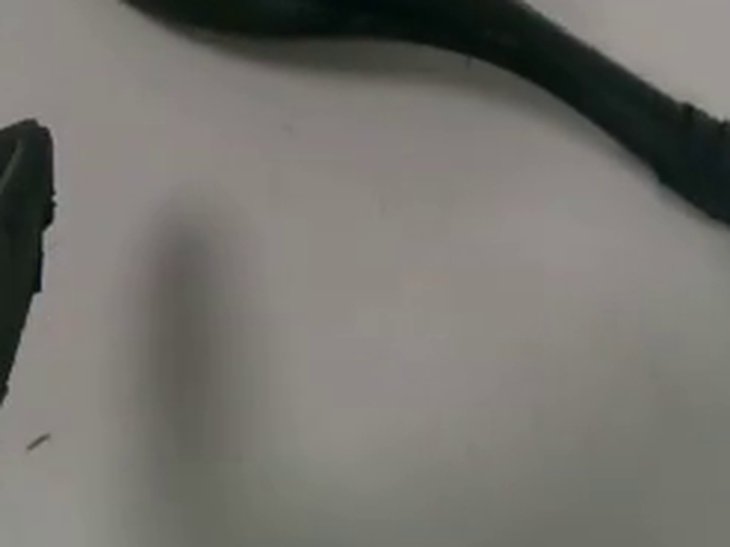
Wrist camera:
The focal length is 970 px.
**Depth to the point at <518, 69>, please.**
17.1 cm.

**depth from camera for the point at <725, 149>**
17.6 cm.

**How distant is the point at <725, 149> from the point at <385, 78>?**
6.4 cm.

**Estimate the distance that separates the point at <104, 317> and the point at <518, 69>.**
8.7 cm.

